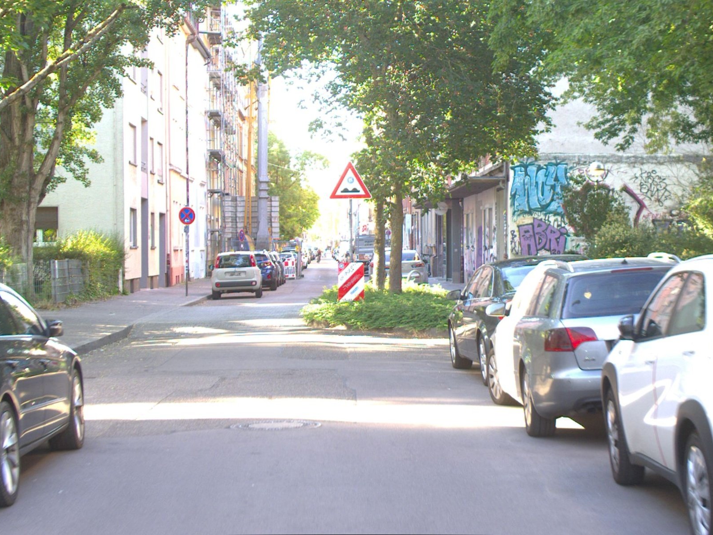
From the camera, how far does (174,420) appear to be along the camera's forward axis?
1401 centimetres

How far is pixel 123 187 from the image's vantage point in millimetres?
48423

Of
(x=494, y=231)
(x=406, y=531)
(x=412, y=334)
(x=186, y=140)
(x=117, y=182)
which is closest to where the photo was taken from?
(x=406, y=531)

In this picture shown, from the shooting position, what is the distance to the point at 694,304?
28.2ft

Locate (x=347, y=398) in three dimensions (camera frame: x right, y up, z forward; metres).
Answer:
(-0.10, -1.36, 15.95)

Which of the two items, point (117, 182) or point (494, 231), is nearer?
point (117, 182)

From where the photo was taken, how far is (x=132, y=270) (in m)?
47.3

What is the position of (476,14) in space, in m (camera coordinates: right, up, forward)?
(2.22, 4.67, 28.35)

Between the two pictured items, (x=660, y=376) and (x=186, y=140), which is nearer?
(x=660, y=376)

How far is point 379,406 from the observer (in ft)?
50.0

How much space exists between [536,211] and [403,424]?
33.5m

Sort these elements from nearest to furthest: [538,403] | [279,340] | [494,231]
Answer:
1. [538,403]
2. [279,340]
3. [494,231]

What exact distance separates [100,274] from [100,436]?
29.3 metres

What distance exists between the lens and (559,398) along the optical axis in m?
12.0

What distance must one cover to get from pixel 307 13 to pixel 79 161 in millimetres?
11975

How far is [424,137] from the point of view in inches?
1142

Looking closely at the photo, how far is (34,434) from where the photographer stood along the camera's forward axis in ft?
32.0

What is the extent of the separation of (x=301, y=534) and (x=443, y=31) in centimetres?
2515

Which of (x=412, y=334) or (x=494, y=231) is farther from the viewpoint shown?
(x=494, y=231)

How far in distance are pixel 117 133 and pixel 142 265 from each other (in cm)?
433

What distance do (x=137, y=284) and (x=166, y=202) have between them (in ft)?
28.5

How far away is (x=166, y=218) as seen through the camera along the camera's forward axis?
188 ft

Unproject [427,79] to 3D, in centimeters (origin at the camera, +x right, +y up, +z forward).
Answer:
(146, 387, 3158)
